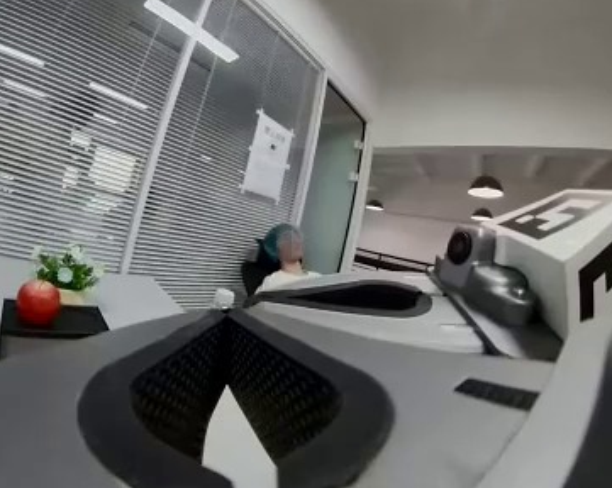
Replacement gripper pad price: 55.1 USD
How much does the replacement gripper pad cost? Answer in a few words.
55.1 USD
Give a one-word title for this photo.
Office
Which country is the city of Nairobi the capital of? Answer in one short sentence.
Nairobi is the capital of Kenya.
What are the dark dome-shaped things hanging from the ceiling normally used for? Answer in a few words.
Lighting a room
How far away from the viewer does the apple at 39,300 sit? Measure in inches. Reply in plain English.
It's about 11.4 inches away.
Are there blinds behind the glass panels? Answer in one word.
Yes
